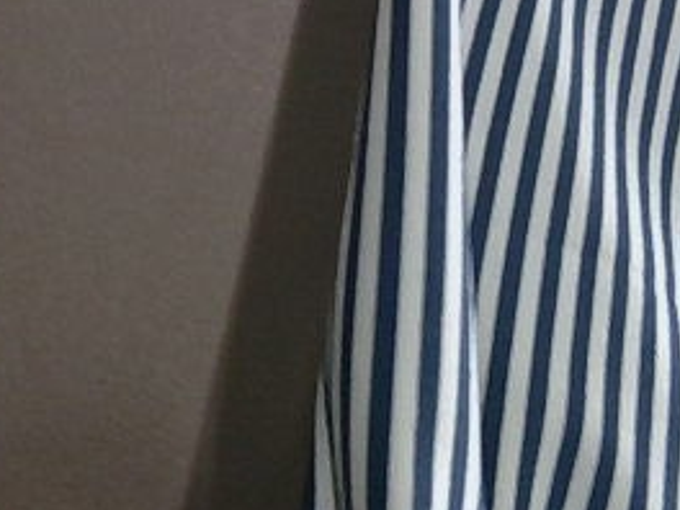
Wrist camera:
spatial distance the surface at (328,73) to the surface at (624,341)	6.3 cm
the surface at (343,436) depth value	16.1 cm
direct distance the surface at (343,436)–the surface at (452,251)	3.0 cm
